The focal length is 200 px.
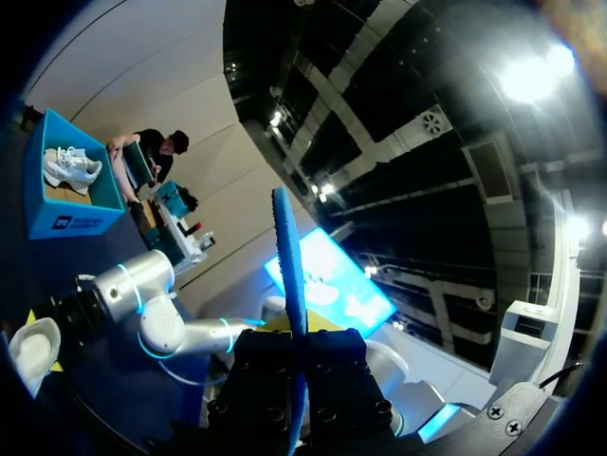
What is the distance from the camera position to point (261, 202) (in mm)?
2232

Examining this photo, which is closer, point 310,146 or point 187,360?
point 187,360

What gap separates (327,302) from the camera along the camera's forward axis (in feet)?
4.960

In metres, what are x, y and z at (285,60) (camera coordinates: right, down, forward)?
(-0.436, -4.810, 4.065)

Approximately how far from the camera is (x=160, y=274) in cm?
33.7

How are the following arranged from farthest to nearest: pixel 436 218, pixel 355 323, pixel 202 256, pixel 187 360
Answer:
pixel 436 218, pixel 202 256, pixel 355 323, pixel 187 360

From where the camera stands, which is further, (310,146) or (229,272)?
(310,146)

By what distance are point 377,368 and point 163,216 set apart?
186.4cm

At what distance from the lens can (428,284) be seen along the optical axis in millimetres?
4754

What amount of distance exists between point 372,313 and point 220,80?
2.883 metres

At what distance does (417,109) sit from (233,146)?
129.20 inches

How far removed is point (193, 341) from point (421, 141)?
4.270 meters

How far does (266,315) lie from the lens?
60.1 cm

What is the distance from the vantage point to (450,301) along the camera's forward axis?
4.255m

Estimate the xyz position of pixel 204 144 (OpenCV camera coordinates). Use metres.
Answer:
(-1.255, -1.133, 2.201)

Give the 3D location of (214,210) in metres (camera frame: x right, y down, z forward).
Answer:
(-0.970, -0.250, 2.094)

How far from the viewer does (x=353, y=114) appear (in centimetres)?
391.9

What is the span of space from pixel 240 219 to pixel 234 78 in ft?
16.274

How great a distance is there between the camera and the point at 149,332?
0.844ft

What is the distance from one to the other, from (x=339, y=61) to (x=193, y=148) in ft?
11.961

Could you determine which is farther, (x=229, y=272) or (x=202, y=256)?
(x=229, y=272)

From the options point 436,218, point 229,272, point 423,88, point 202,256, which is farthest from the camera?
point 436,218

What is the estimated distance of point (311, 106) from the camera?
4667mm
